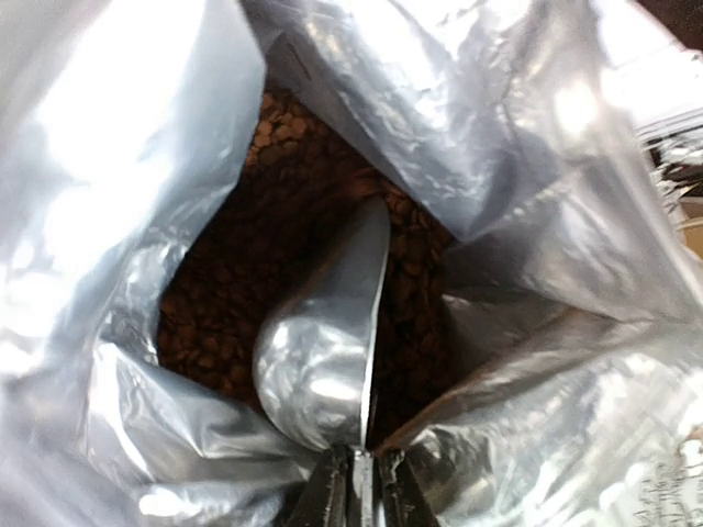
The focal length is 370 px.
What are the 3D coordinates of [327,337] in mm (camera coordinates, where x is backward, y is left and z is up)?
(-92, 8, -16)

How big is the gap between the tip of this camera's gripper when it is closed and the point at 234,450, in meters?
0.037

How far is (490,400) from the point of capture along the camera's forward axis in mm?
85

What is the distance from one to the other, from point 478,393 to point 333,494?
44 millimetres

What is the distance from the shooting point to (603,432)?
2.97 inches

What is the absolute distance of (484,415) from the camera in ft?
0.271

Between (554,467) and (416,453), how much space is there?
0.036m

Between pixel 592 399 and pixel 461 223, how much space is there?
61 mm

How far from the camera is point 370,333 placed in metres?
0.092

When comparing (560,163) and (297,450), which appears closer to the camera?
(560,163)

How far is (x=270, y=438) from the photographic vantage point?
3.81 inches

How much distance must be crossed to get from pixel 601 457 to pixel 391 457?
0.056 m

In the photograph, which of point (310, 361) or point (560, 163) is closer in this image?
point (560, 163)

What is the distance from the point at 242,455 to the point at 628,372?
106 millimetres

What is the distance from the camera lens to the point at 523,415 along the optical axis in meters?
0.080

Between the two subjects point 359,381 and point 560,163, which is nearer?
point 560,163

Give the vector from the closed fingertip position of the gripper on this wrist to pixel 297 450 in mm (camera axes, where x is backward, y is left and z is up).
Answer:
(-2, 19, 3)

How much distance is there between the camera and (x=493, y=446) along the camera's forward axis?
3.14 inches

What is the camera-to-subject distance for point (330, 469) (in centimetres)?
7.6

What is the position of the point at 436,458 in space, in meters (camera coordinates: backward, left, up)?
(-0.083, -0.019, -0.045)

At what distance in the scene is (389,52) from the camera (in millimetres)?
57

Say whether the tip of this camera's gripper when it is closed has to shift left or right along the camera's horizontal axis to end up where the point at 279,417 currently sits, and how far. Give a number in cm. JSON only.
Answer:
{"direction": "left", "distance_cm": 2.3}

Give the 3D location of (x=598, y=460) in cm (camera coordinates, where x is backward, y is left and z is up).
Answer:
(-7.5, -6.2, -4.9)
